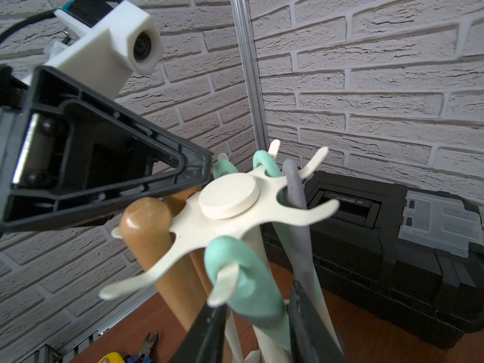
<question>Which direction and how far sideways to align the fingertips with the black toolbox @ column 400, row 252, in mm?</question>
<answer>Right 210 mm.</answer>
<question>how far till the fingertips are even with the black toolbox
Measure in mm.</question>
<answer>164 mm.</answer>
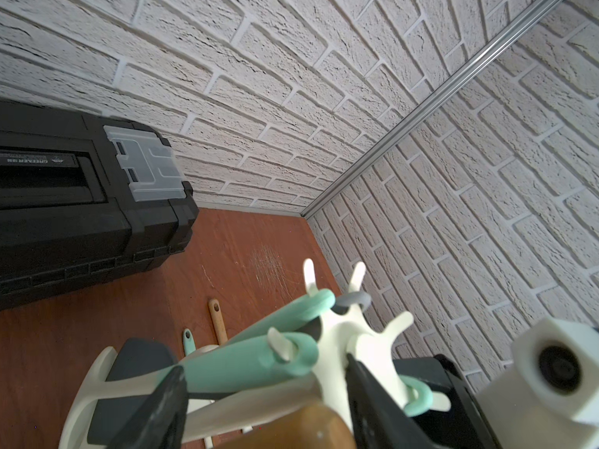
<question>Which direction and how far sideways to align the fingertips with the black toolbox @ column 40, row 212, in mm?</question>
<answer>Left 241 mm.</answer>
<question>how far till the fingertips are even with the black toolbox
Measure in mm.</question>
<answer>190 mm.</answer>
